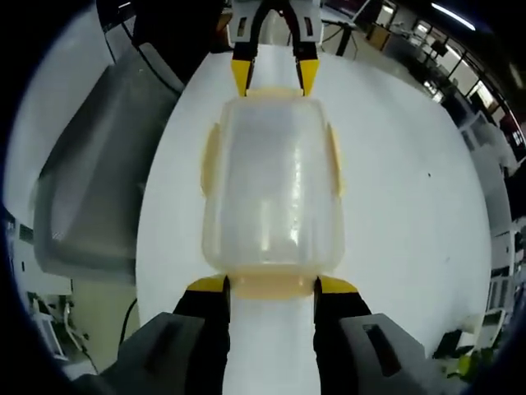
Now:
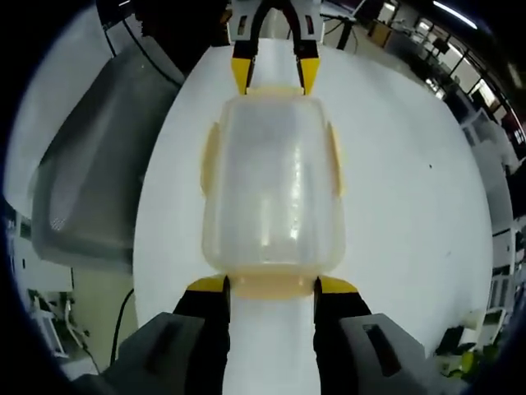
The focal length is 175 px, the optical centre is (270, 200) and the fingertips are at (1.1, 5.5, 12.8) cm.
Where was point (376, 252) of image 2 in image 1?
[373, 258]
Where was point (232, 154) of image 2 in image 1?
[232, 154]
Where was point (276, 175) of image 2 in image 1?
[276, 176]
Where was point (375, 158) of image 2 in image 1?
[373, 165]
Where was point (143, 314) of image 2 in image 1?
[145, 317]
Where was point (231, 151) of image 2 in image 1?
[231, 152]
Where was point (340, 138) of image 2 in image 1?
[340, 140]
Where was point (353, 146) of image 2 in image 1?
[352, 153]
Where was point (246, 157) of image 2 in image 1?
[246, 158]
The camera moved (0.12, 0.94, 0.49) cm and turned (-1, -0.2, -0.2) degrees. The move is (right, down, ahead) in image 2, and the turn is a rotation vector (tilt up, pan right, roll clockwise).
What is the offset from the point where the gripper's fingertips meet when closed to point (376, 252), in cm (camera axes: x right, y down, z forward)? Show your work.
In image 1: (373, 258)
Lens distortion: too large to triangulate
Estimated depth ≈ 21.0 cm
Right of the camera ≈ 15.2 cm
Down from the camera ≈ 7.4 cm
Offset = (right, down, depth) - fingertips = (15.2, 7.4, 21.0) - (1.1, 5.5, 12.8) = (14.1, 1.9, 8.2) cm
Is that point where the fingertips would close? no
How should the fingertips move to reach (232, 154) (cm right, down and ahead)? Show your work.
In image 1: (232, 154)
Lens distortion: small
Without the rotation = (232, 154) rotated by (1, 0.2, 0.2) degrees = (233, 151)
Disparity in y = 151 - 154 = -3 px, too small to triangulate
Estimated depth ≈ 20.7 cm
Right of the camera ≈ -4.7 cm
Down from the camera ≈ -5.7 cm
Offset = (right, down, depth) - fingertips = (-4.7, -5.7, 20.7) - (1.1, 5.5, 12.8) = (-5.8, -11.2, 7.9) cm
Is that point where the fingertips would close? no
